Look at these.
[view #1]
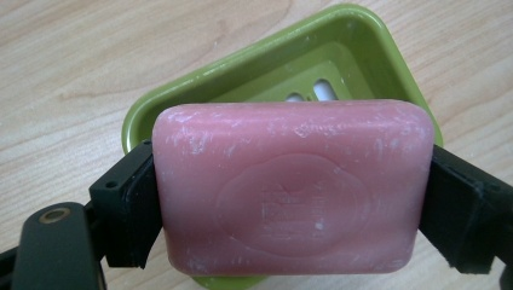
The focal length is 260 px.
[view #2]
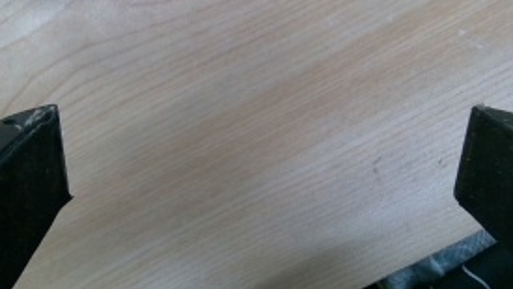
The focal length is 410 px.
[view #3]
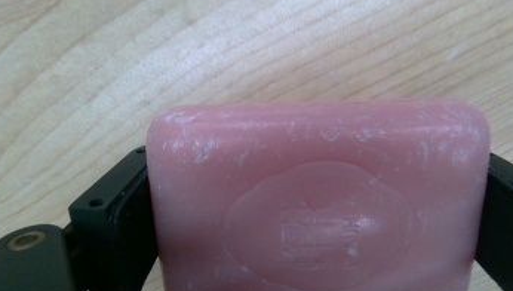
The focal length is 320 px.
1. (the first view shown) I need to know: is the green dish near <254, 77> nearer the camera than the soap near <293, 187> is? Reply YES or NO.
NO
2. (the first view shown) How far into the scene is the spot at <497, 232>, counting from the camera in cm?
6.3 centimetres.
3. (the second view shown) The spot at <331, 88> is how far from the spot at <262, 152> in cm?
Approximately 3.1 centimetres.
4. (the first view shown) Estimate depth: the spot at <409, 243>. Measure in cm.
Its depth is about 7.8 centimetres.
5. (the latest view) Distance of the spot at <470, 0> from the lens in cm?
The depth is 10.4 centimetres.
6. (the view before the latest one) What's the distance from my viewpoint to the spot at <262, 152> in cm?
About 13.9 centimetres.
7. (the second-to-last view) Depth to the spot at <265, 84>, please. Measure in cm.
Looks like 13.4 centimetres.
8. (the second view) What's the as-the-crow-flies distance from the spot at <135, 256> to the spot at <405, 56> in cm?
It's about 11.6 centimetres.
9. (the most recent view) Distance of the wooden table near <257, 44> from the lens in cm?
Roughly 10.9 centimetres from the viewpoint.
